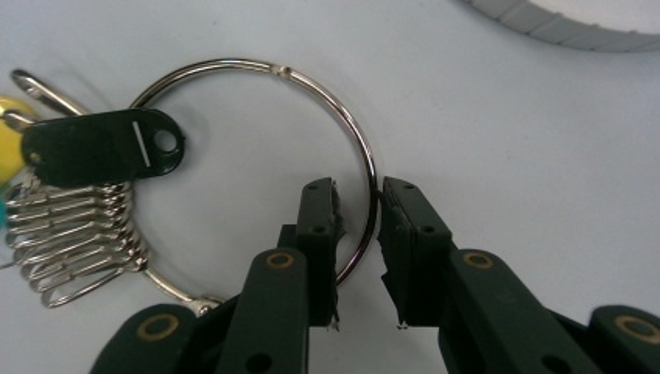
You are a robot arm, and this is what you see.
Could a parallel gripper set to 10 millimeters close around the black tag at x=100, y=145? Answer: no
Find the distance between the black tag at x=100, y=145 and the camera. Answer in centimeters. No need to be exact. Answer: approximately 10 centimeters
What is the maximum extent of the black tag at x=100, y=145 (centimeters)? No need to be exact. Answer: approximately 5 centimeters
